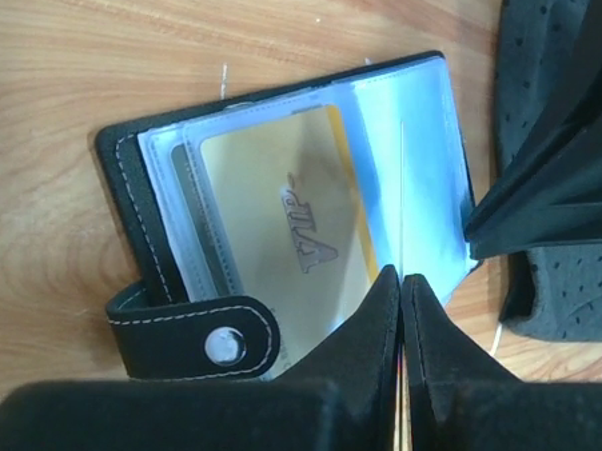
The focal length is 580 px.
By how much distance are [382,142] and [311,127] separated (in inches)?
1.22

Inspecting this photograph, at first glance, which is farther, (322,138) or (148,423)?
(322,138)

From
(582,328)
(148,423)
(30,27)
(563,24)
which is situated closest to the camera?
(148,423)

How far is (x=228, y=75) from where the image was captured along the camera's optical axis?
0.186m

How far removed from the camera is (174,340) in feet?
0.478

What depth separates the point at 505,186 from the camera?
23.4 cm

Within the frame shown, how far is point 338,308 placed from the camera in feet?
0.659

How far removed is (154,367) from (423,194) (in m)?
0.123

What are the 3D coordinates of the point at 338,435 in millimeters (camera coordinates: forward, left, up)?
(41, -3, -15)

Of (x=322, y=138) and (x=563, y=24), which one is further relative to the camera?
(x=563, y=24)

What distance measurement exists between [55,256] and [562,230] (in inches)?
7.57

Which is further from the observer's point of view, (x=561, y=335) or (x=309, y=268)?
(x=561, y=335)

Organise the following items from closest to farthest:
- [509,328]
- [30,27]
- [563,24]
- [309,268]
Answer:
[30,27]
[309,268]
[509,328]
[563,24]

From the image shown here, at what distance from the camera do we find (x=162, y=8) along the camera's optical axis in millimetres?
171

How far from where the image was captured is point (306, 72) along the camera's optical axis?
8.16 inches

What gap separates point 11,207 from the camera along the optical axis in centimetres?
14.9

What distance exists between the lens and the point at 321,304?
0.645 ft

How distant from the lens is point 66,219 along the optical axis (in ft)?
0.514

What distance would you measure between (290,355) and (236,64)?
0.094m

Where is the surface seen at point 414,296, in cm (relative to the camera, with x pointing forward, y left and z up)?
(12.3, -2.5, -1.5)

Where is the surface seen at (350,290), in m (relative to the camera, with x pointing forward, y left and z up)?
(0.204, -0.018, -0.023)

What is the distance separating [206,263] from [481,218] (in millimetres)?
127

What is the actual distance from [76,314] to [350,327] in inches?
3.28
